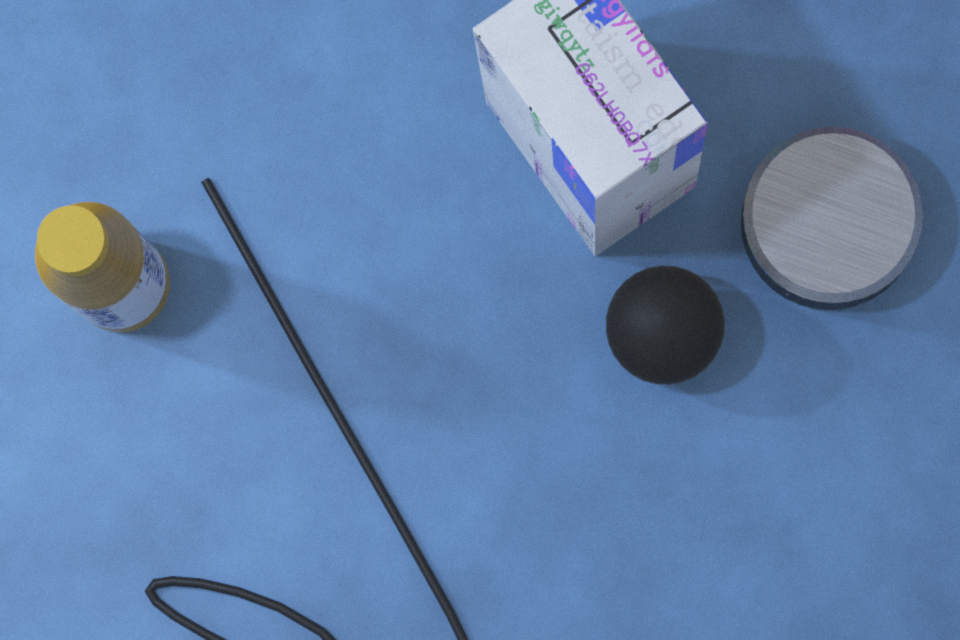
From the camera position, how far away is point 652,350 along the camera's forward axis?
1391 mm

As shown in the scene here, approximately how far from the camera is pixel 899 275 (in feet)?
4.673

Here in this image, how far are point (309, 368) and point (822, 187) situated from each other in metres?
0.262

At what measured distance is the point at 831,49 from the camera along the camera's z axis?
145.8 centimetres

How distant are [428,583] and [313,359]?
123 mm

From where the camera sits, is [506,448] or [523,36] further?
[506,448]

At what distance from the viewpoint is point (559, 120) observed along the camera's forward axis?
50.87 inches

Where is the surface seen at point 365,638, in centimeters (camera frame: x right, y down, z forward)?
(-5.5, 15.3, 143.0)

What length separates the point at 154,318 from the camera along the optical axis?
1454 millimetres

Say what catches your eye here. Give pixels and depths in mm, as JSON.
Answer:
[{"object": "ball", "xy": [665, 325], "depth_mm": 1387}, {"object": "can", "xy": [831, 218], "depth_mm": 1412}]

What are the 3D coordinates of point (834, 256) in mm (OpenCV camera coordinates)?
(168, -30, 1410)

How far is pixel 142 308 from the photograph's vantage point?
4.646ft

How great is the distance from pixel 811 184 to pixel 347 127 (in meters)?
0.230

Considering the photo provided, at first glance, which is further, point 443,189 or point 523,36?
point 443,189

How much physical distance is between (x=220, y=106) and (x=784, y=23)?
0.920 ft

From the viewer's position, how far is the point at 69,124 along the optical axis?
1.468m

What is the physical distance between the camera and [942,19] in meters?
1.458
